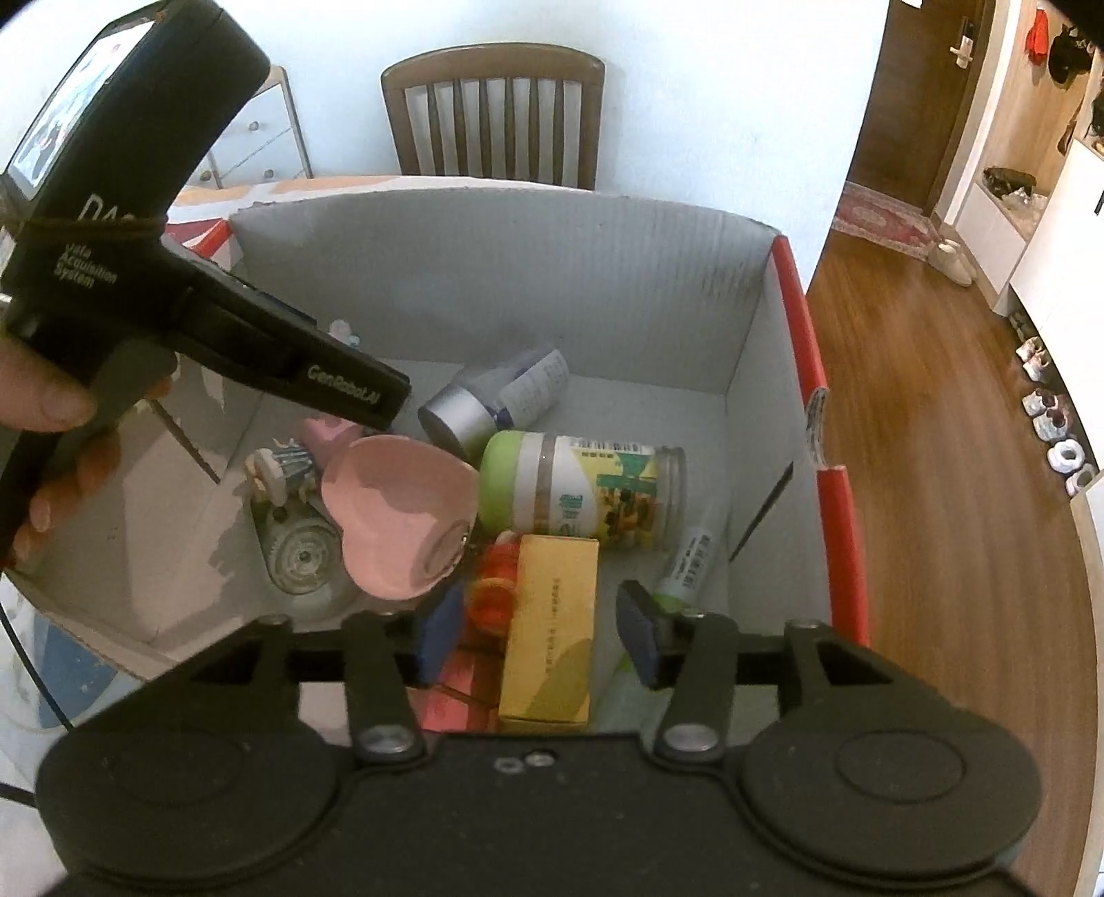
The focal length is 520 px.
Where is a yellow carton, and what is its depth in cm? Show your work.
Location: (546, 674)
Endpoints: (509, 633), (592, 638)
Apparent size = sqrt((592 - 509)^2 + (638 - 633)^2) = 83 px
Physical size ≈ 2.9 cm
Depth = focal length * physical size / apparent size = 520 * 2.9 / 83 = 18.2 cm
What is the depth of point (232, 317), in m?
0.116
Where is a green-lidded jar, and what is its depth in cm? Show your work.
Location: (615, 493)
Endpoints: (480, 479), (685, 500)
Apparent size = sqrt((685 - 480)^2 + (500 - 479)^2) = 206 px
Physical size ≈ 8.1 cm
Depth = focal length * physical size / apparent size = 520 * 8.1 / 206 = 20.4 cm
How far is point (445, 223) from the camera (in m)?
0.217
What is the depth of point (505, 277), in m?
0.237
